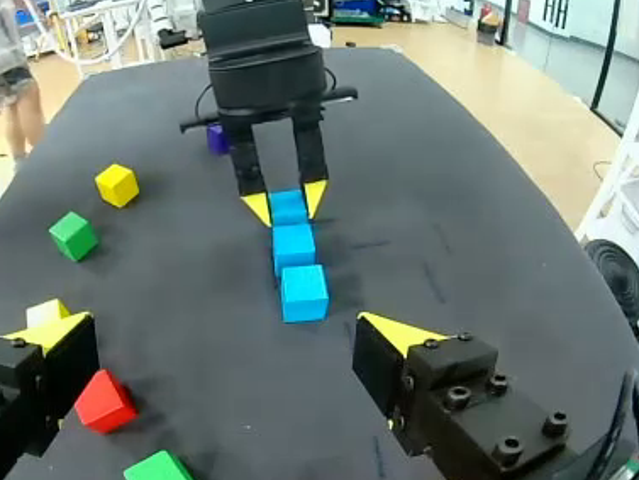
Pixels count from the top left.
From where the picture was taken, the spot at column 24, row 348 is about 6 cm away.
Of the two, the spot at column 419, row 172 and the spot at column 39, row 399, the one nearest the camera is the spot at column 39, row 399.
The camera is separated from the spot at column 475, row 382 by 7 cm.
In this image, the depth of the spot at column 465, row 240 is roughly 33 cm.
